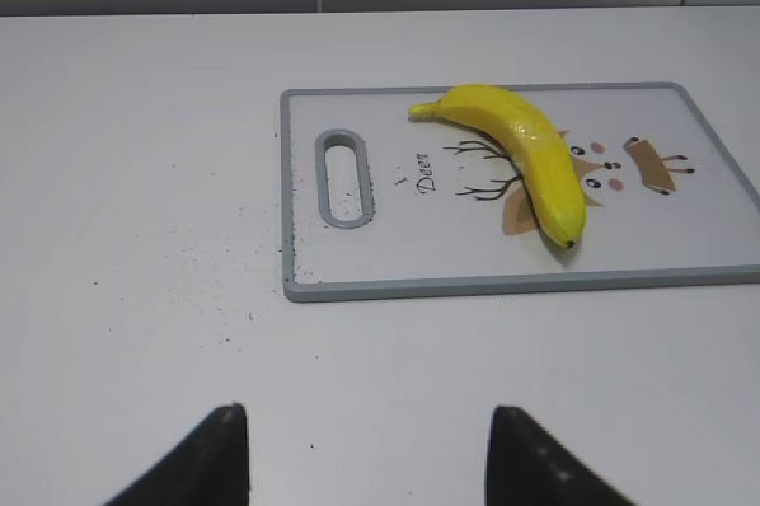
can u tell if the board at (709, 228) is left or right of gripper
right

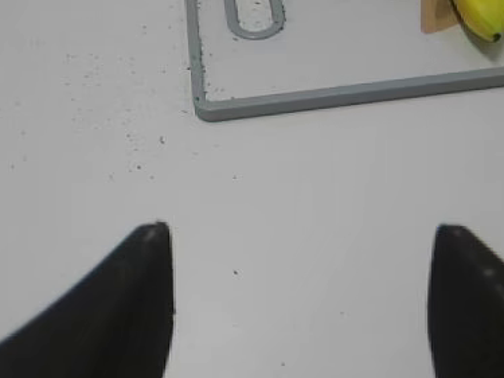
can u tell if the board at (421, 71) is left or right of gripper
right

